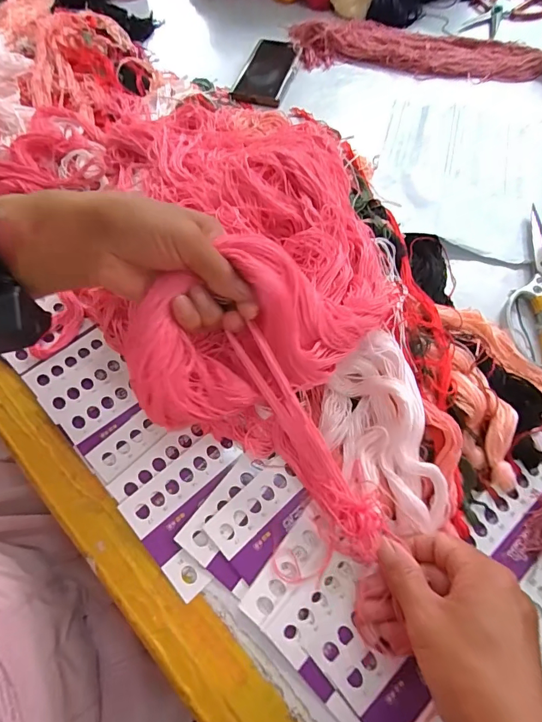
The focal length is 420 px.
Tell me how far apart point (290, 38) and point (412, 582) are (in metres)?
0.773

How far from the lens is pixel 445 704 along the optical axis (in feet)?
0.687

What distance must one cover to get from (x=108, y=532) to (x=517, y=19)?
101.3 centimetres

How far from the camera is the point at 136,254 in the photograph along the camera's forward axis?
0.270m

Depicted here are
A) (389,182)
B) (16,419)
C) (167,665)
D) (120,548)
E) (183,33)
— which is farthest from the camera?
(183,33)

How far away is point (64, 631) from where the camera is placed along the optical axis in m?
0.332

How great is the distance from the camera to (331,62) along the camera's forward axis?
25.65 inches

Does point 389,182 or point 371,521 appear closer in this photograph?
point 371,521

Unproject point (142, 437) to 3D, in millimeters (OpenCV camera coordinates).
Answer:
(-106, 63, 353)

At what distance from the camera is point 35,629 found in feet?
1.029

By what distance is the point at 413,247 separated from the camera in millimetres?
446

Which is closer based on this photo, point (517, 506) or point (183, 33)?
point (517, 506)

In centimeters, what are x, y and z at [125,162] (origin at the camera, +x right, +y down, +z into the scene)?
(-15.2, -20.8, 44.1)

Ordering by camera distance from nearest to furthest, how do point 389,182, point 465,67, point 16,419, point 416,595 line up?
point 416,595
point 16,419
point 389,182
point 465,67

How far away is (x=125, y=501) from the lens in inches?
12.76

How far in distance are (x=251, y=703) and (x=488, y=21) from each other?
3.317 ft

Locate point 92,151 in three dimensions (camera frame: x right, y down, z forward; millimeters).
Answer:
(-191, -226, 454)

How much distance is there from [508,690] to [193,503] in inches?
8.51

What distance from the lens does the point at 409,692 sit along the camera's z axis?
0.271m

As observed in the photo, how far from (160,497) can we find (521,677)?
24.4cm

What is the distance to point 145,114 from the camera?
0.501 m

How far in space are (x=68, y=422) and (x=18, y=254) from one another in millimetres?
149

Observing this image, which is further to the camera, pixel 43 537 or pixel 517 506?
pixel 43 537
